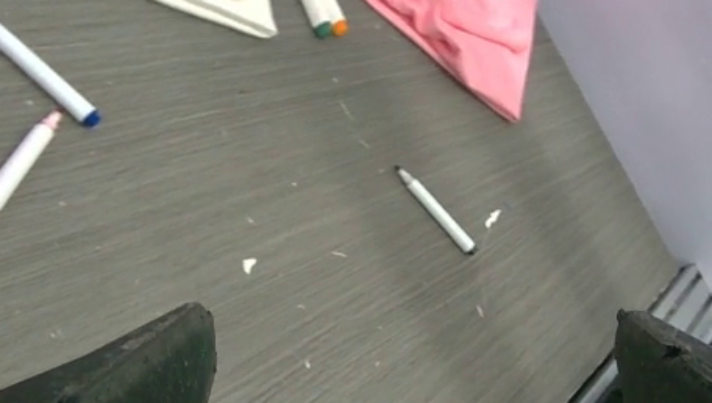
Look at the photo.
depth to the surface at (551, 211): 59.9 centimetres
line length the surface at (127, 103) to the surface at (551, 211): 37.9 centimetres
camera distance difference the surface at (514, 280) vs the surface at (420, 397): 11.1 centimetres
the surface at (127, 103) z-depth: 37.3 centimetres
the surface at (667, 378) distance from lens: 11.0 centimetres
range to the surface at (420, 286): 45.1 centimetres
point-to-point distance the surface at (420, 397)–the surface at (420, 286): 7.6 centimetres
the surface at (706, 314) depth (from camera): 71.0 centimetres
